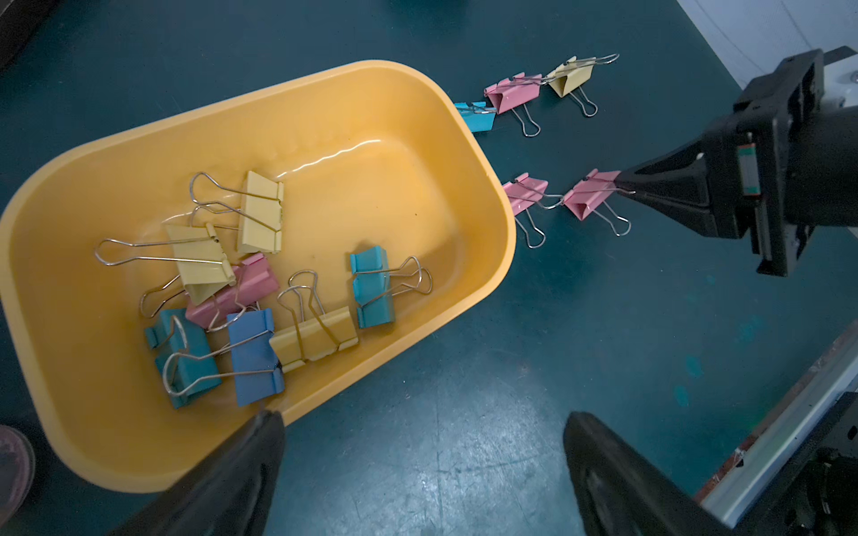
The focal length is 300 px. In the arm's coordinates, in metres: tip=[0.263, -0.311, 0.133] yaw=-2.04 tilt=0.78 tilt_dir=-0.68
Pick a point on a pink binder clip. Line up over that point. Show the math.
Pink binder clip: pixel (590, 197)
Spot straight below the gripper: (389, 388)
Error right in the picture ≈ 0.173 m
Error up in the picture ≈ 0.146 m
Picture right, in the arm's axes = (cos(yaw), sin(yaw)) = (cos(-2.04), sin(-2.04)) = (-0.452, -0.892)
Picture up, in the arm's axes = (-sin(yaw), cos(yaw)) = (0.892, -0.452)
Move = error right × picture right + error up × picture up = 0.173 × (-0.452, -0.892) + 0.146 × (0.892, -0.452) = (0.052, -0.220) m
Goal = tip + move = (0.263, -0.311) + (0.052, -0.220) = (0.315, -0.531) m
Length of the move = √(0.052² + (-0.220)²) = 0.226 m
Lined up before the move (within 0.02 m)? 0.226 ≥ 0.02, so no
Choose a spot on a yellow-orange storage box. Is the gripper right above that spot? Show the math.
Yellow-orange storage box: pixel (372, 185)
Spot straight below the gripper: (389, 388)
Error right in the picture ≈ -0.018 m
Error up in the picture ≈ 0.144 m
Picture right, in the arm's axes = (cos(yaw), sin(yaw)) = (cos(-2.04), sin(-2.04)) = (-0.452, -0.892)
Picture up, in the arm's axes = (-sin(yaw), cos(yaw)) = (0.892, -0.452)
Move = error right × picture right + error up × picture up = -0.018 × (-0.452, -0.892) + 0.144 × (0.892, -0.452) = (0.137, -0.049) m
Goal = tip + move = (0.263, -0.311) + (0.137, -0.049) = (0.400, -0.360) m
Length of the move = √(0.137² + (-0.049)²) = 0.145 m
Lined up (within 0.02 m)? 0.145 ≥ 0.02, so no
